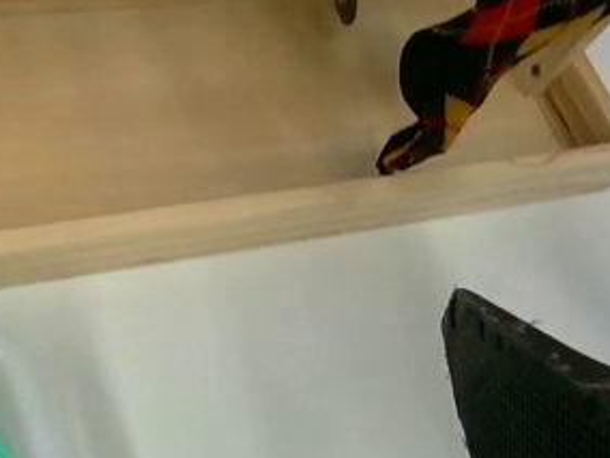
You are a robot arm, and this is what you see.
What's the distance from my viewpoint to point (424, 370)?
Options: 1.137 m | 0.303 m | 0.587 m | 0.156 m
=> 0.587 m
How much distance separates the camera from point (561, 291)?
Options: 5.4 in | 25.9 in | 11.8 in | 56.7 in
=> 25.9 in
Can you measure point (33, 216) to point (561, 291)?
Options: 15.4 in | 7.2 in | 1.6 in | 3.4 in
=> 15.4 in
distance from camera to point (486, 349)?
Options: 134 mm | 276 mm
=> 134 mm
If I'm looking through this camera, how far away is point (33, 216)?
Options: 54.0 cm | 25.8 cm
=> 54.0 cm
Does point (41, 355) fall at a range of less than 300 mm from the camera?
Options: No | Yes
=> No
